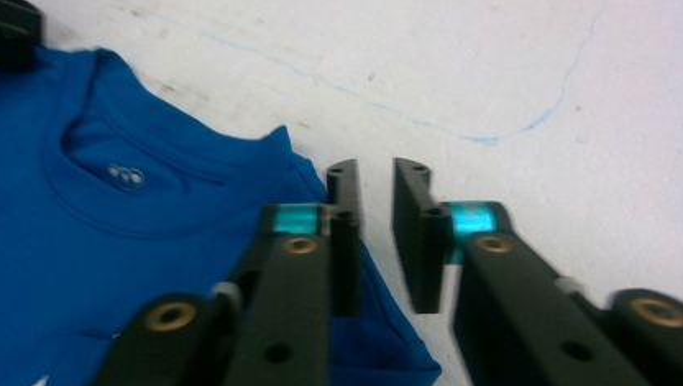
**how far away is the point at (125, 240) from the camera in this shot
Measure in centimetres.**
Depth: 13.5 cm.

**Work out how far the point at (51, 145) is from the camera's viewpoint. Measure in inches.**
6.3 in from the camera.

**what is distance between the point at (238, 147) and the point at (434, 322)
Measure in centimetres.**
Best guess: 10.0 cm.

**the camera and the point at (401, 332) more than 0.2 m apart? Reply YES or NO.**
NO

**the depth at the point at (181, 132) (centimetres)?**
It's roughly 15.6 cm from the lens.

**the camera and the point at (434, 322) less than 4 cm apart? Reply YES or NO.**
NO

